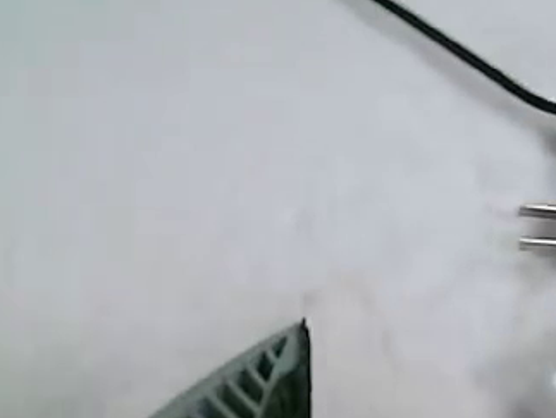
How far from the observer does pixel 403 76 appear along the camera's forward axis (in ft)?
1.005

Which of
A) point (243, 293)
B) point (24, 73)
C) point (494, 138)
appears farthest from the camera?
point (24, 73)

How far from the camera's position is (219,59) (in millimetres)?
323

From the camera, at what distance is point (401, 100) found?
29.9 centimetres

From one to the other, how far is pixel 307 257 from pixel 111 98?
0.359 ft

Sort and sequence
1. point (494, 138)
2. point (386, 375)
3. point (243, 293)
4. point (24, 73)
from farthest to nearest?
point (24, 73), point (494, 138), point (243, 293), point (386, 375)

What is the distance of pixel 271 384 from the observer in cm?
11.0

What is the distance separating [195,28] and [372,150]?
10.0 centimetres

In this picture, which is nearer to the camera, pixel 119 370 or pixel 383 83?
pixel 119 370

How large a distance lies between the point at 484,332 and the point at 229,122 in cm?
12.7

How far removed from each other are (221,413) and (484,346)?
0.510 feet

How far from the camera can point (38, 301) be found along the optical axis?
0.270m

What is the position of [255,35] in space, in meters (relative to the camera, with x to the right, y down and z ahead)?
(-0.009, -0.073, 0.328)

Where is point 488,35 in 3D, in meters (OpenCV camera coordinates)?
(0.086, -0.072, 0.313)

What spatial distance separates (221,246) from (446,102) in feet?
0.340

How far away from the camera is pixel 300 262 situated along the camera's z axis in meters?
0.266

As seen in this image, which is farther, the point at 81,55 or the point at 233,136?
the point at 81,55

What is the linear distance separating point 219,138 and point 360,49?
0.070 metres

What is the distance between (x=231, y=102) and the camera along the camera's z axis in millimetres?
309

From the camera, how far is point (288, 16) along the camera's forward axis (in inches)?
13.07

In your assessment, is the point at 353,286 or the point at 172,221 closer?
the point at 353,286

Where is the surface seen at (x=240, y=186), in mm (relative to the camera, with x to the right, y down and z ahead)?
(-14, -8, 287)

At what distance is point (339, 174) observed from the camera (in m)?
0.284
